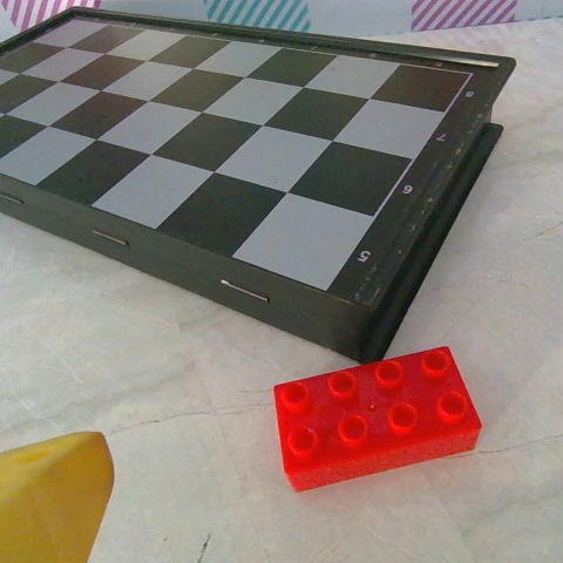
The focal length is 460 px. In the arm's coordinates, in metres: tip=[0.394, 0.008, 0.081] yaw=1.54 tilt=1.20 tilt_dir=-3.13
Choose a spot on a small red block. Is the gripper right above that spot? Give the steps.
Small red block: pixel (377, 413)
Spot straight below the gripper: (359, 542)
Error right in the picture ≈ 0.008 m
Error up in the picture ≈ 0.033 m
Picture right, in the arm's axes = (cos(yaw), sin(yaw)) = (cos(1.54), sin(1.54)) = (0.031, 1.000)
Picture up, in the arm's axes = (-sin(yaw), cos(yaw)) = (-1.000, 0.031)
Move = error right · picture right + error up · picture up = 0.008 · (0.031, 1.000) + 0.033 · (-1.000, 0.031) = (-0.033, 0.009) m
New position = tip + move = (0.394, 0.008) + (-0.033, 0.009) = (0.361, 0.017) m
Distance to move = √((-0.033)² + 0.009²) = 0.034 m
Lined up (within 0.02 m)? 0.034 ≥ 0.02, so no
